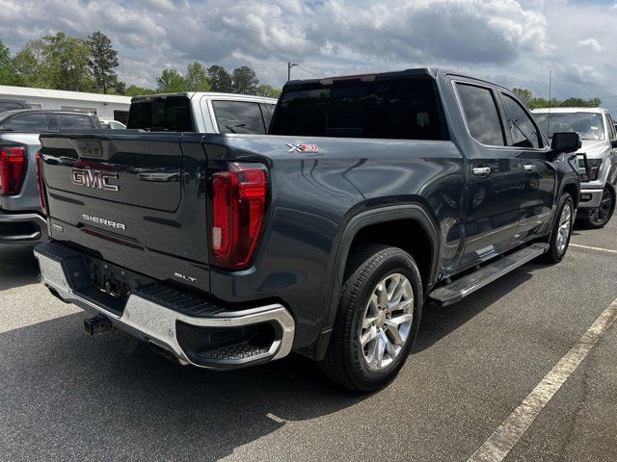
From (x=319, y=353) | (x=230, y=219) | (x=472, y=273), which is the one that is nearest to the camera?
(x=230, y=219)

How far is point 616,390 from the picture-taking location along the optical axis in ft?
10.5

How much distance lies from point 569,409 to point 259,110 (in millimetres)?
5387

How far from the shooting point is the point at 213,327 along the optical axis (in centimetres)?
225

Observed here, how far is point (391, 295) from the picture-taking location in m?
3.12

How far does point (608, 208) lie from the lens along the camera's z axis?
875cm

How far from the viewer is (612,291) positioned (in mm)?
5211

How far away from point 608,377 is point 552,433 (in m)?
0.92

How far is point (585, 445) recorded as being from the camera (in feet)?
8.63

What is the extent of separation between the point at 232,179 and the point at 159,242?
0.61 m

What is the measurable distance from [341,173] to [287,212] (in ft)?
1.45

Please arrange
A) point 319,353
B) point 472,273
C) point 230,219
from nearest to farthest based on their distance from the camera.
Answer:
point 230,219 → point 319,353 → point 472,273

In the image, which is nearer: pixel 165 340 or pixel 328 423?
pixel 165 340

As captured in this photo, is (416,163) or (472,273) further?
(472,273)

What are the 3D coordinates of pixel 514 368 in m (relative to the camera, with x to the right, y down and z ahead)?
(1.40, 0.94, 3.48)

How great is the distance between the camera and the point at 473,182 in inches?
147

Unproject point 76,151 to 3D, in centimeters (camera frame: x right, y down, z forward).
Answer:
(-136, -47, 300)

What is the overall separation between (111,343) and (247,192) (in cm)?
220

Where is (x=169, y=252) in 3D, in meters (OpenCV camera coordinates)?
(-0.68, 0.11, 2.50)

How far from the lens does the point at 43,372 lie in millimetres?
3320

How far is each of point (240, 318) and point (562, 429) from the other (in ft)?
6.15

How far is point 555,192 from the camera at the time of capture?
5.45m
